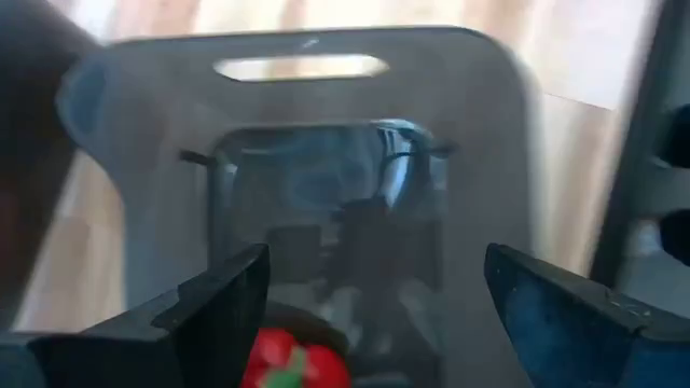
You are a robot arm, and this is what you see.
can u tell if the red pepper @ (291, 361) is left or right of gripper
Reply in plain English. It's left for the red pepper @ (291, 361).
Along the approach axis only, how far from the fingertips to the red pepper @ (291, 361)? Reply in plain English. Approx. 29 millimetres.
Would the smoky dark tub @ (325, 140) remain out ahead of the end effector after it moves 190 millimetres forward? no
For a straight-on approach to the smoky dark tub @ (325, 140), what lateral and vertical repositioning does the gripper need first? Reply in plain English. Slide 22 millimetres to the left and 21 millimetres up.
